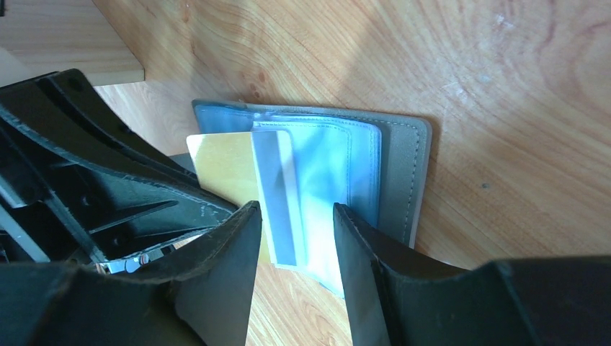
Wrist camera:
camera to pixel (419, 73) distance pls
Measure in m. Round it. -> Maybe 0.11 m.
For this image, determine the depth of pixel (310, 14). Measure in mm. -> Approximately 137 mm.
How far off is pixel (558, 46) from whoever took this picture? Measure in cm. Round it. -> 8 cm from the camera.
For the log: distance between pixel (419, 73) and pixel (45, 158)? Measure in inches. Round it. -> Somewhere around 7 in.
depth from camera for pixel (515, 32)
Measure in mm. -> The depth is 87 mm.
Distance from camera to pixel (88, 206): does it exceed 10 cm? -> yes
